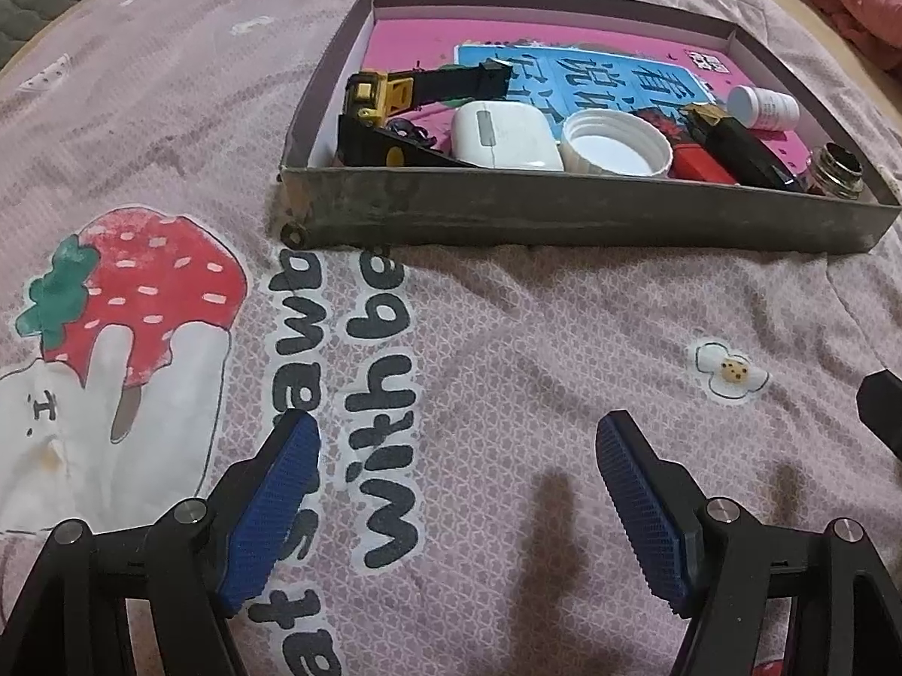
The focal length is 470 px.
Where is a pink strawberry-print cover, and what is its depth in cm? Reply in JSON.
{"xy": [508, 344], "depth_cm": 16.3}
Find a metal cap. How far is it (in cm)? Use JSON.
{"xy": [839, 167], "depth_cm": 17.0}
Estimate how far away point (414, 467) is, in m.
0.135
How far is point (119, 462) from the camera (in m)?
0.121
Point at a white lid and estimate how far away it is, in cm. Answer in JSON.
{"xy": [613, 144], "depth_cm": 19.6}
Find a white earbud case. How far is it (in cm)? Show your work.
Pixel: (504, 137)
Edge pixels: (450, 132), (553, 137)
Span in pixels = sqrt((553 - 450)^2 + (137 - 132)^2) = 103 px
True span: about 4.3 cm
Depth = focal length * true span / span in pixels = 470 * 4.3 / 103 = 19.6 cm
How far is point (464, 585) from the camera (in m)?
0.115
